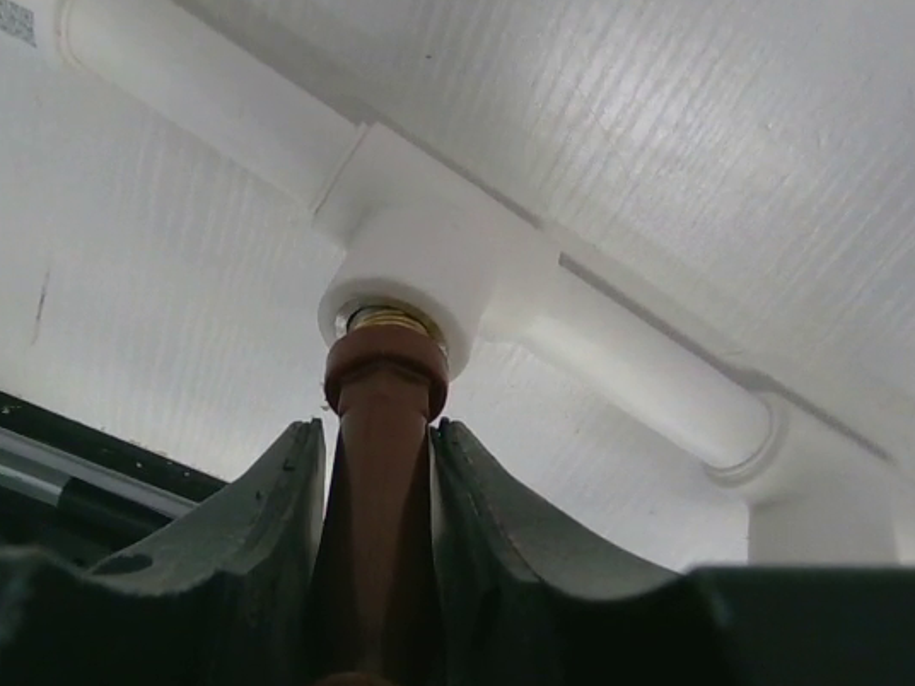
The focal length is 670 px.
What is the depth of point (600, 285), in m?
0.206
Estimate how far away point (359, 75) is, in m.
0.184
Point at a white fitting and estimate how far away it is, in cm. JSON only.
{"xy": [818, 495], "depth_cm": 19.4}
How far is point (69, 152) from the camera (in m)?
0.204
